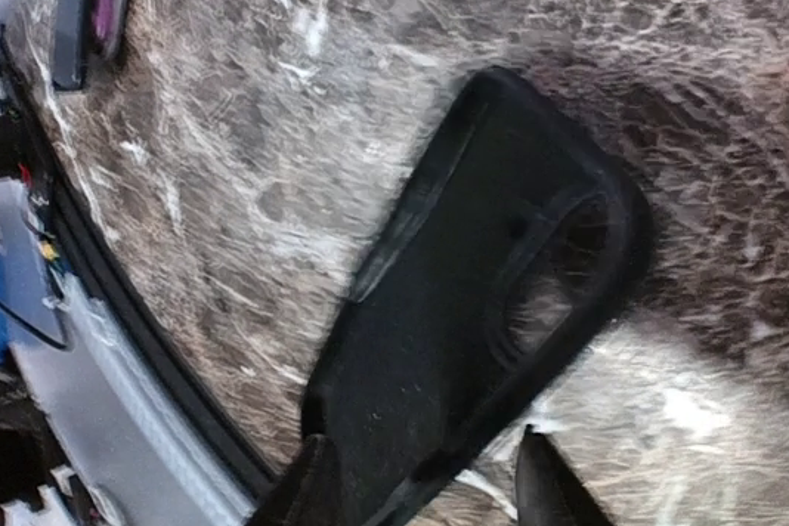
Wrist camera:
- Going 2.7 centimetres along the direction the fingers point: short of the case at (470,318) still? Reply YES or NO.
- YES.
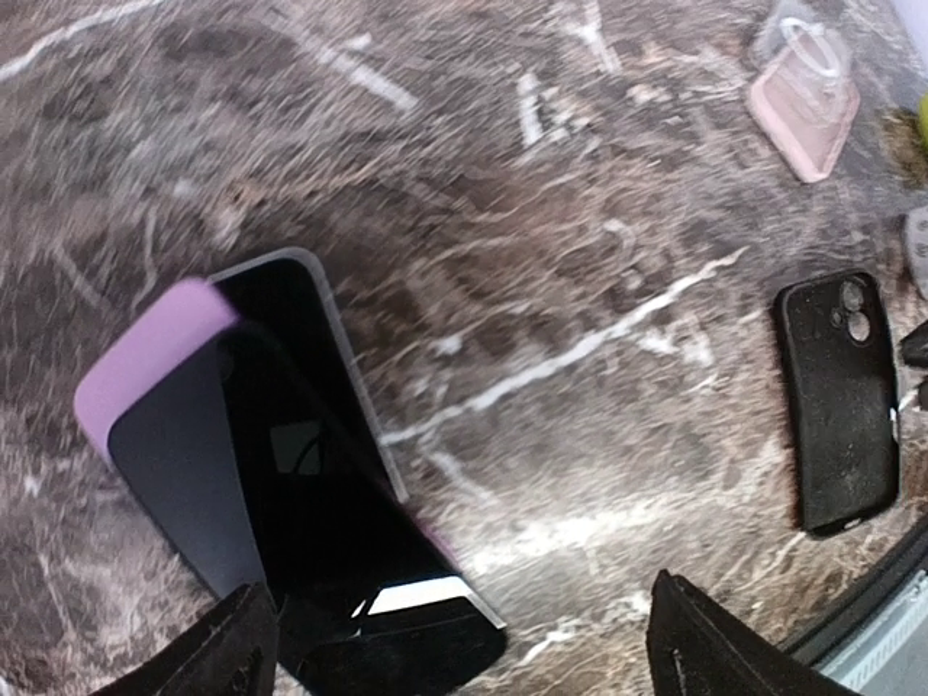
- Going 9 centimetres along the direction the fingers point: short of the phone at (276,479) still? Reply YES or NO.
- NO.
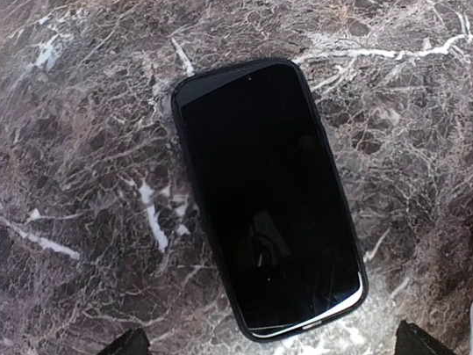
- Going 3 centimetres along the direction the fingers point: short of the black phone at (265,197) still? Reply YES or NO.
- YES.
